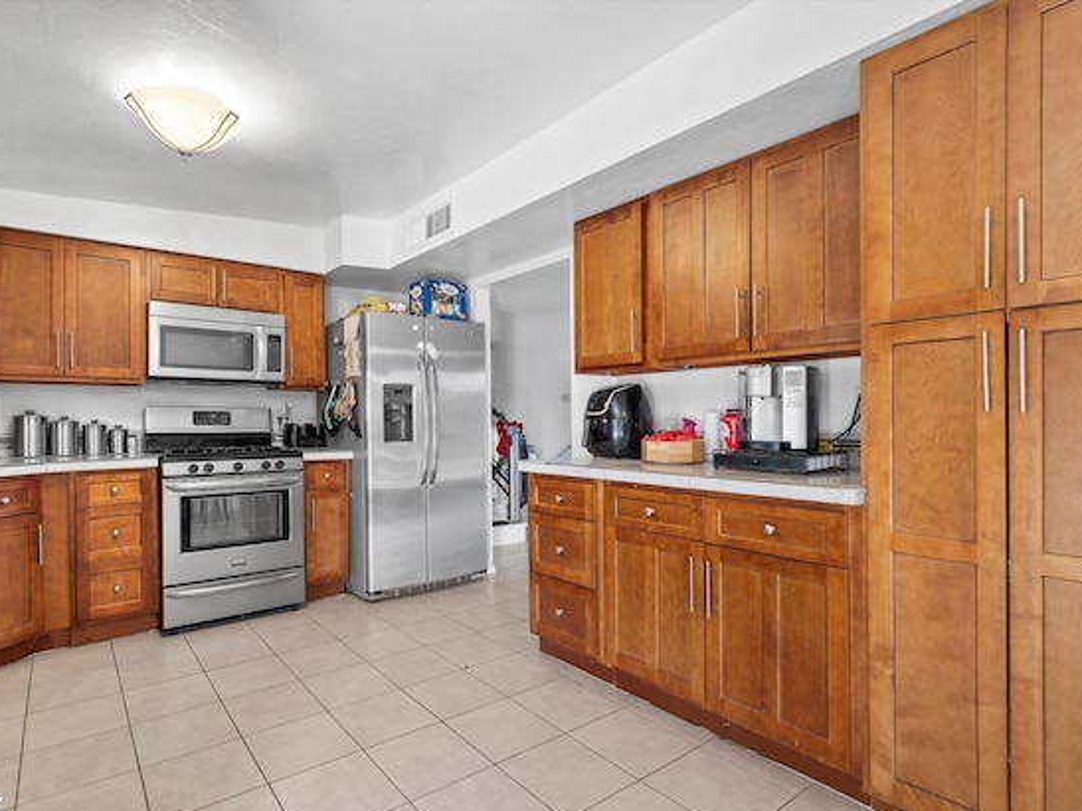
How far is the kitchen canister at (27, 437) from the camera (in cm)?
352.5
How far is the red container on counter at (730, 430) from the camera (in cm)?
271.5
